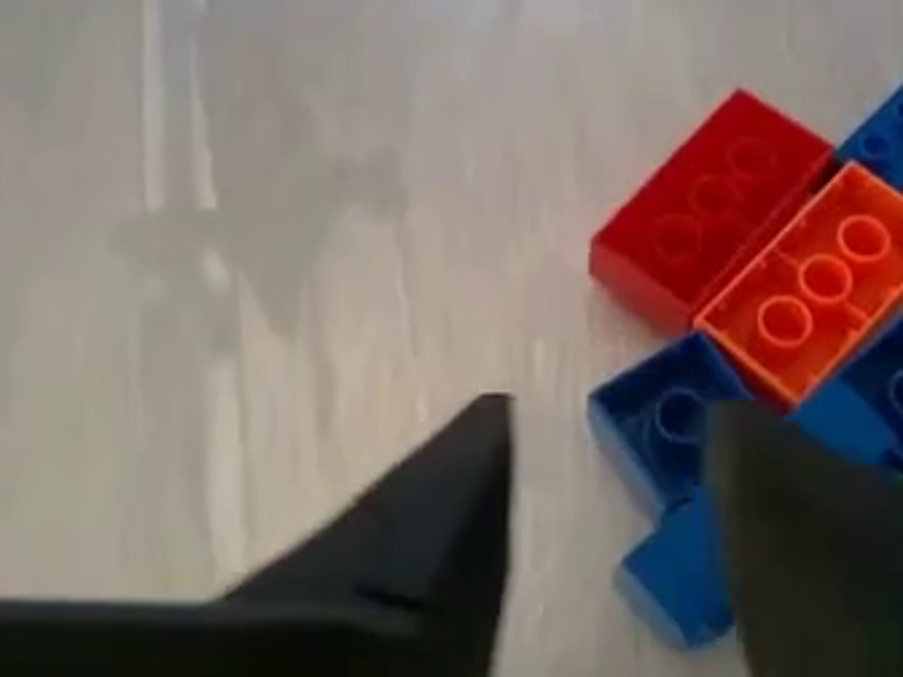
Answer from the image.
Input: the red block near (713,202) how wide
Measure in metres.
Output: 0.03 metres
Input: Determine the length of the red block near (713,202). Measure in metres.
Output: 0.07 metres
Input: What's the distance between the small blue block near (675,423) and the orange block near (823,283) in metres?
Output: 0.05 metres
